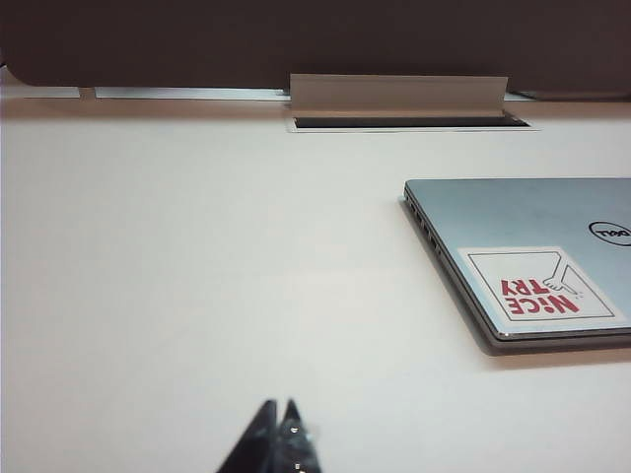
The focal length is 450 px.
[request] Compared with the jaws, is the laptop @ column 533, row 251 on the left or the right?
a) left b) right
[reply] b
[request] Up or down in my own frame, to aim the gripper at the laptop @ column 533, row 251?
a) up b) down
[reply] b
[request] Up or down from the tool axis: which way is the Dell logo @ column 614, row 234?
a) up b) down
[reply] b
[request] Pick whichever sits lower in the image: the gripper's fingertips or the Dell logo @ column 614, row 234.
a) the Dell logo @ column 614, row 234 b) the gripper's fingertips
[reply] b
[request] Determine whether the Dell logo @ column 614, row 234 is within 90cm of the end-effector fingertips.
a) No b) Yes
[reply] b
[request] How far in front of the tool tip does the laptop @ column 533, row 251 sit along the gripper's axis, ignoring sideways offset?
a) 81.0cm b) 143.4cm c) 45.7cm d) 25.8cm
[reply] d
